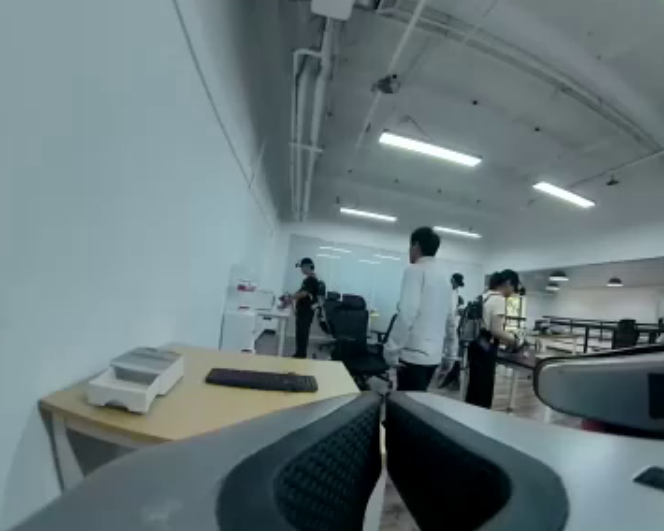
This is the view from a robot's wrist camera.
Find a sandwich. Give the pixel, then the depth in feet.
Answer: This image doesn't seem to have a sandwich in it.
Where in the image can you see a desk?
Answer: (193,404)
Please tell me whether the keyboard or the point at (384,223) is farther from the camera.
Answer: the point at (384,223)
